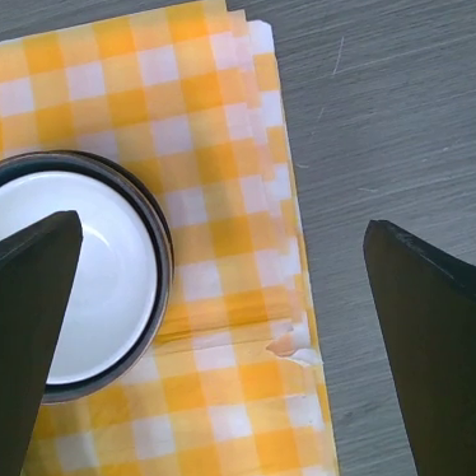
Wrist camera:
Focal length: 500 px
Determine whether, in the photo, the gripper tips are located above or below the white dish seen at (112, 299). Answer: above
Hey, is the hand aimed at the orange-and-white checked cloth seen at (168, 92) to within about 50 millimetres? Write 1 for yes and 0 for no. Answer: 0
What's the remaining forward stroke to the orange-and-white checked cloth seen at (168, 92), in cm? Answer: 18.2
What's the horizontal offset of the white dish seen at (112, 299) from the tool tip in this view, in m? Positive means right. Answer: -0.064
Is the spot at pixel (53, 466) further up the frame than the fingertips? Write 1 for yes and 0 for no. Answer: 0
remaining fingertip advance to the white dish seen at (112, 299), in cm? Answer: 4.5
